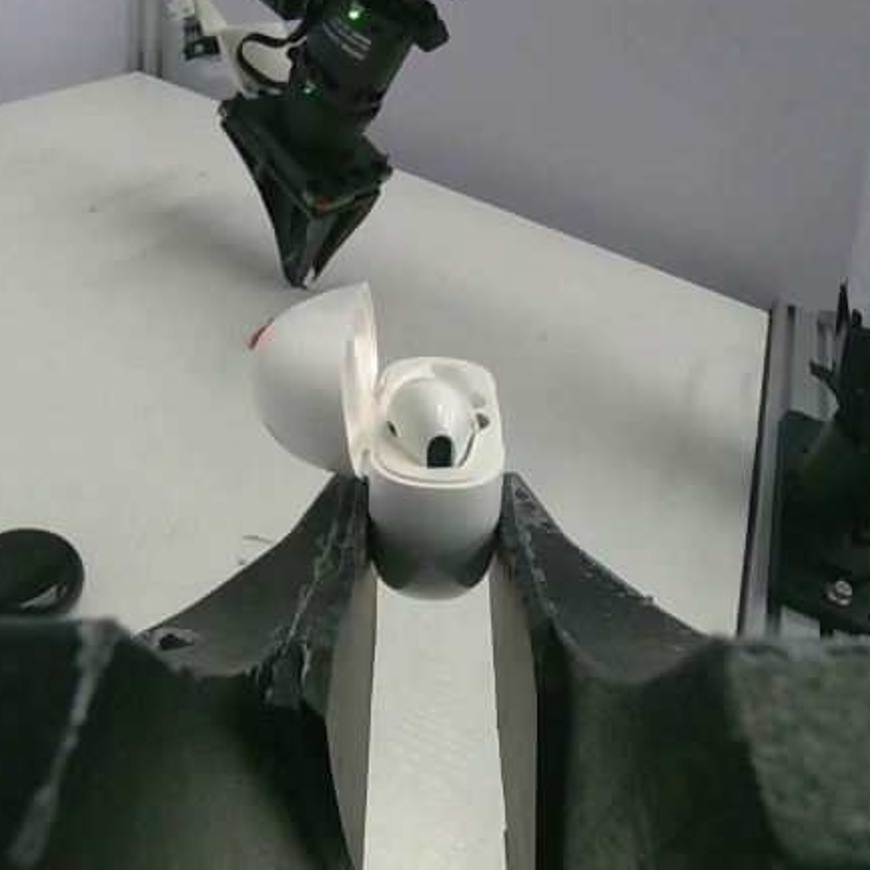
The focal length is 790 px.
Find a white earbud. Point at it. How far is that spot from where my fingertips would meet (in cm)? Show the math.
Where the fingertips would meet: pixel (436, 492), depth ≈ 14.9 cm
White earbud: pixel (431, 423), depth ≈ 11.3 cm
Ahead = object depth − fingertip depth = 11.3 − 14.9 = -3.6 cm
Right of the fingertips ≈ -0.1 cm
Down from the fingertips ≈ -1.4 cm
Total distance = √(ahead² + right² + down²) = √((-3.6)² + (-0.1)² + (-1.4)²) = 3.9 cm
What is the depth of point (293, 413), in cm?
11.6
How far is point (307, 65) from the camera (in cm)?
46.0
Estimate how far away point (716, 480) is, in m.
0.502
